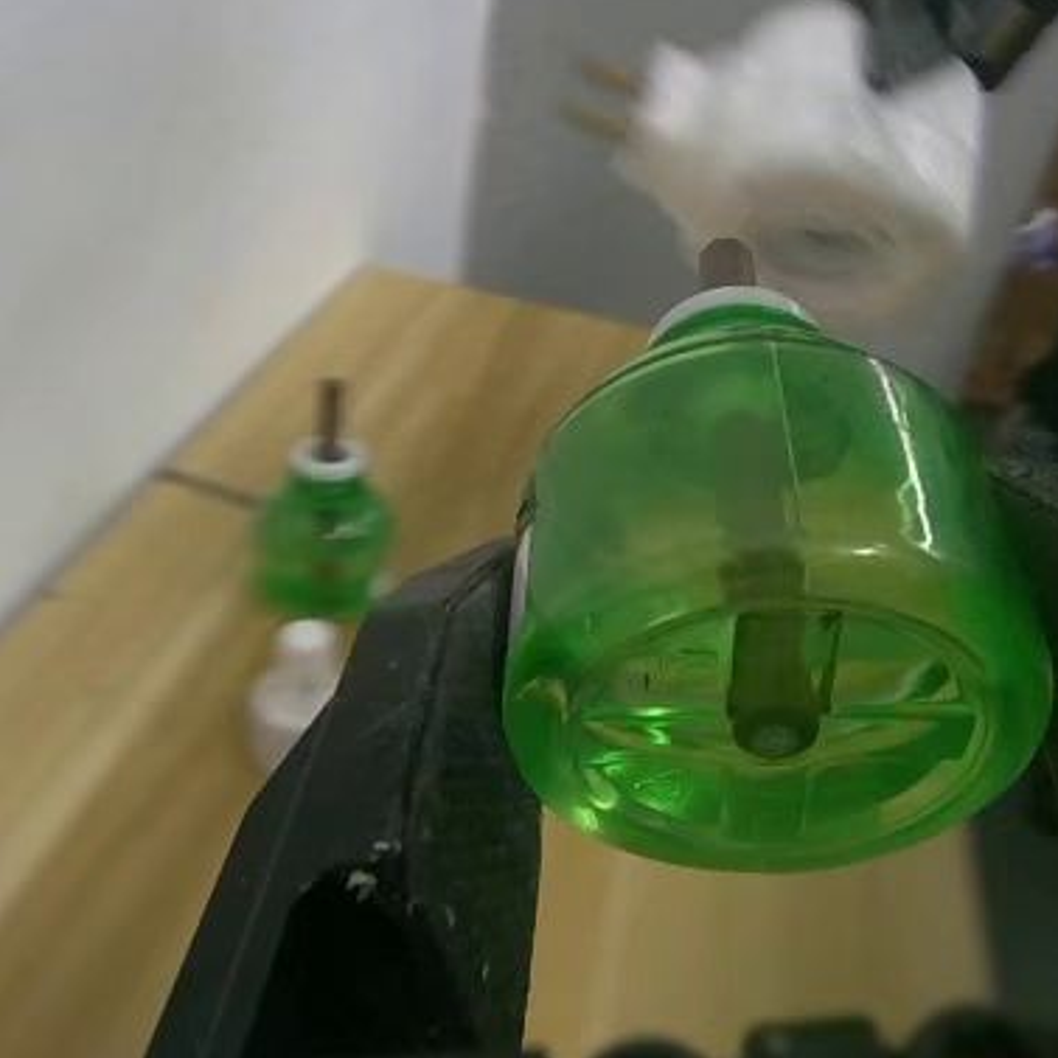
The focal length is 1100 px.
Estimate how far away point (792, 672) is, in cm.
8.0
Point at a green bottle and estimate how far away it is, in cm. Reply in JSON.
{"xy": [778, 666], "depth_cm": 7.9}
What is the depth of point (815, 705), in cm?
8.3
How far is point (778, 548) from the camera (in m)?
0.074
